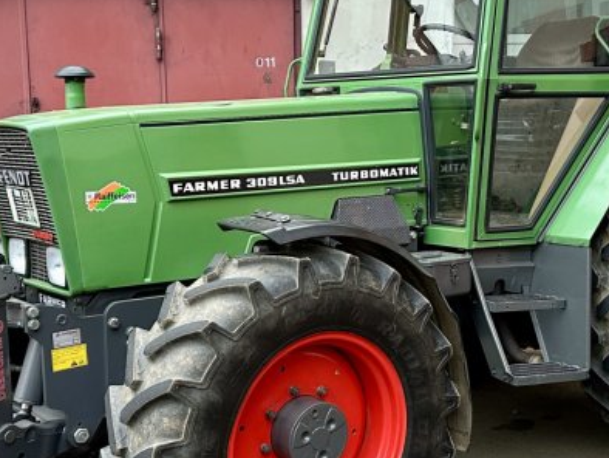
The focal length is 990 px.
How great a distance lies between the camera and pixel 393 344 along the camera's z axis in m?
3.00

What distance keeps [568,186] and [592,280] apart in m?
0.41

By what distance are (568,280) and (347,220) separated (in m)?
0.92

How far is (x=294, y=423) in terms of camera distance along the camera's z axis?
9.53ft

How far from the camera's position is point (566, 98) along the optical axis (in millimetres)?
3853

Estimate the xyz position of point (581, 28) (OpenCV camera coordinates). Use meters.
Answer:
(1.11, -0.80, 3.91)

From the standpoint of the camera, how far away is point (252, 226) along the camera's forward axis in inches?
117

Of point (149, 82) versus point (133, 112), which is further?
point (149, 82)

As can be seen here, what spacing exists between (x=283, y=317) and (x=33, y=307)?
2.91 feet

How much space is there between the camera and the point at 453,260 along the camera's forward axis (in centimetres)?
364

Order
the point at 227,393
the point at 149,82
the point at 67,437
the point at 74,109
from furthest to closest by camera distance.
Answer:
the point at 149,82 → the point at 74,109 → the point at 67,437 → the point at 227,393

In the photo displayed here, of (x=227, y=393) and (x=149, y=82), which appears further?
(x=149, y=82)

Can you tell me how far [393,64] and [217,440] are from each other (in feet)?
6.23

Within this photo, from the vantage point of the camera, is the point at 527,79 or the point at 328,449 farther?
the point at 527,79

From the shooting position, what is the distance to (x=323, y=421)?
116 inches

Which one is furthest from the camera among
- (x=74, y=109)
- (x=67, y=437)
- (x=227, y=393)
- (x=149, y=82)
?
(x=149, y=82)

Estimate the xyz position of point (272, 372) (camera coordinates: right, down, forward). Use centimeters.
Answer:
(-9, 42, 295)

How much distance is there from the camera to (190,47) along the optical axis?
7.50m

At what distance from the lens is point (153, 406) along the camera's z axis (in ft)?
8.83

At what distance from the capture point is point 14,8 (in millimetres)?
7318

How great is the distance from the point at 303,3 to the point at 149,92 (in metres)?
1.34

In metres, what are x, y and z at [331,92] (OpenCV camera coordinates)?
(0.11, -0.57, 4.17)

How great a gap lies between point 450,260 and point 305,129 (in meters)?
0.72
